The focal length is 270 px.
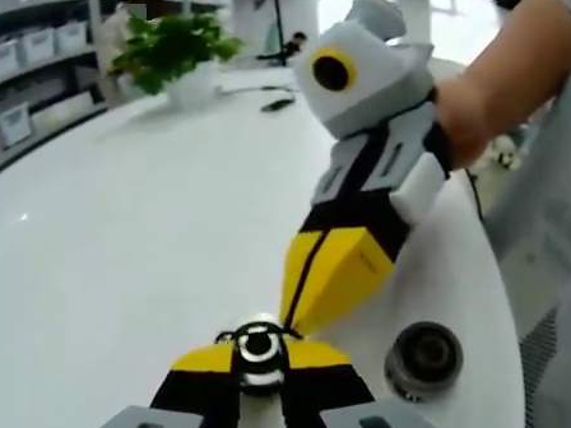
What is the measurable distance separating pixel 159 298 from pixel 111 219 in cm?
14.1

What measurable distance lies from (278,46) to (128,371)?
2.12 metres

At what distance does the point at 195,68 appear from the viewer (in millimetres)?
605

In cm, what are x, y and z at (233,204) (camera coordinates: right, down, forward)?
(-5.0, -0.9, 25.9)

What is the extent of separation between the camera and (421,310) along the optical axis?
151 millimetres

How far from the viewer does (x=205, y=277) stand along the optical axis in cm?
18.2

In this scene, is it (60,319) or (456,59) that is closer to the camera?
(60,319)

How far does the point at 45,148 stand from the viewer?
634 millimetres

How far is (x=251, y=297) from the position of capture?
6.55 inches

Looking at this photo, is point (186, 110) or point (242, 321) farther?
point (186, 110)

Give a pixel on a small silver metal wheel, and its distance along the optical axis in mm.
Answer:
(260, 347), 119 mm

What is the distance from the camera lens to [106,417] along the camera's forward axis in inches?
3.53

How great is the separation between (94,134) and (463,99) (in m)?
0.84

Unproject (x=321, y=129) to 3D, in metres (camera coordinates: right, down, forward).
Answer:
(0.064, -0.143, 0.443)

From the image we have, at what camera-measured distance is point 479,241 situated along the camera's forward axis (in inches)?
7.81

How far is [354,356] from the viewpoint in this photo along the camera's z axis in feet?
0.43

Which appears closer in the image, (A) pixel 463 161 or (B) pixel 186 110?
(A) pixel 463 161

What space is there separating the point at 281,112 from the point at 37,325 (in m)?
0.55
